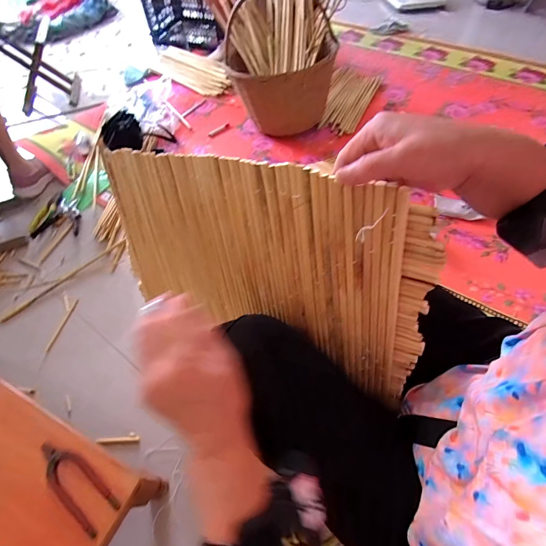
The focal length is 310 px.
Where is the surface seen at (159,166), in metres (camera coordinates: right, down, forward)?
(-0.154, -0.145, 0.428)

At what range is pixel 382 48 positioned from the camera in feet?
4.822

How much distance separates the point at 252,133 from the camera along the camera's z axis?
120.1 cm

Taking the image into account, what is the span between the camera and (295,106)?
1.090 m

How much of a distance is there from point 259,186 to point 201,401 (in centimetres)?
21.9

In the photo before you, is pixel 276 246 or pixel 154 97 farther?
pixel 154 97

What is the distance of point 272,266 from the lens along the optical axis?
39.6 cm

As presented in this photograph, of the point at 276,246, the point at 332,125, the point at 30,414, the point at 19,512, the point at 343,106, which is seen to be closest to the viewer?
the point at 276,246

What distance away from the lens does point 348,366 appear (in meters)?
0.421

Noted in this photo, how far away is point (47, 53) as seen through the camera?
1.542 meters

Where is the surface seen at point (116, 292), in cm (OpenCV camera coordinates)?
(-44.4, 5.7, 89.2)

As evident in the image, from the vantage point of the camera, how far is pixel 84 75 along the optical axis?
1.506 meters

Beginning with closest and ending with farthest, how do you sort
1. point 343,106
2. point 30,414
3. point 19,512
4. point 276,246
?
point 276,246 < point 19,512 < point 30,414 < point 343,106

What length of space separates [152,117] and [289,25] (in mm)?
606

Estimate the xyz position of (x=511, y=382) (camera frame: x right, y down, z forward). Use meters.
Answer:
(0.204, 0.093, 0.268)

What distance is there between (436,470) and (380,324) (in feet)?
0.483

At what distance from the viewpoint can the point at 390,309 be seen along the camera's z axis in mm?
327

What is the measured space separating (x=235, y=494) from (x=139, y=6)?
2.538 metres

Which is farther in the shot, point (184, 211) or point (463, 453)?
point (184, 211)

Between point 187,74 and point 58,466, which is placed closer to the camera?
point 58,466

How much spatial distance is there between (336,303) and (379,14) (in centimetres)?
183.0

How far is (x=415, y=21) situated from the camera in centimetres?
153.1

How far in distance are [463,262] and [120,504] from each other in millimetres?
955
